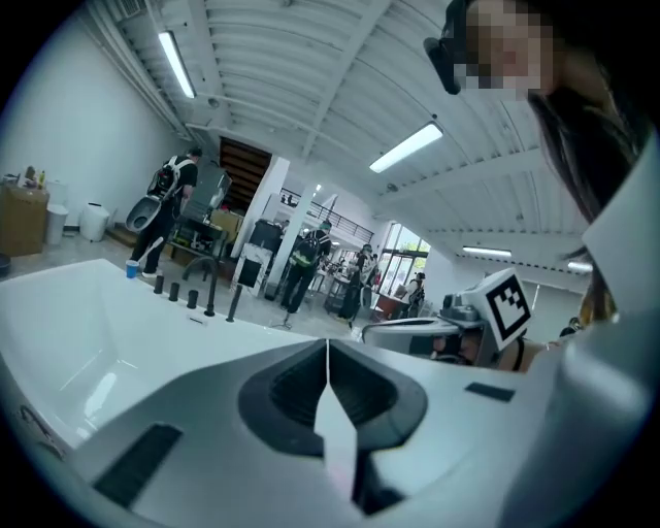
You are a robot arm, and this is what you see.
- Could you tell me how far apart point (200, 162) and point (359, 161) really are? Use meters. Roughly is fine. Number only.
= 4.3
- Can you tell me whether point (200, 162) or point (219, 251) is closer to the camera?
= point (219, 251)
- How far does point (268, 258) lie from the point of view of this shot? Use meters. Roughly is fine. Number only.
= 2.4
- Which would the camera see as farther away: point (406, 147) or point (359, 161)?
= point (359, 161)
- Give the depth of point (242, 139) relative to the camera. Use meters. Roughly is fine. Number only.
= 2.3
